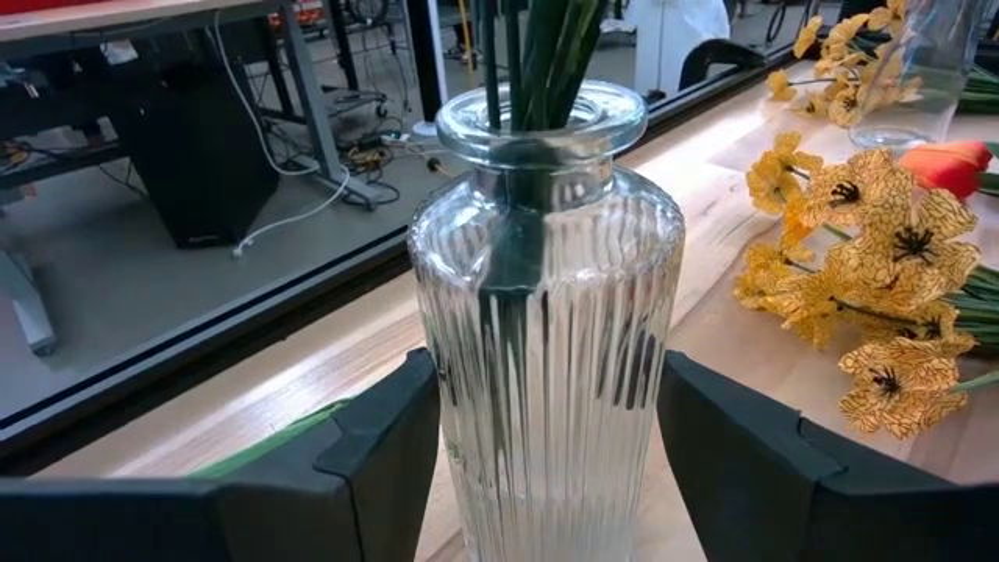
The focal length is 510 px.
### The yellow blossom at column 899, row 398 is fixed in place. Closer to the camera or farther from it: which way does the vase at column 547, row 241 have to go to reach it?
Farther

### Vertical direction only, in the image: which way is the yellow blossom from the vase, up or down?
Down

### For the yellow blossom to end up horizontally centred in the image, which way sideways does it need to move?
Left

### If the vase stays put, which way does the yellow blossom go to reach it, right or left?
Left

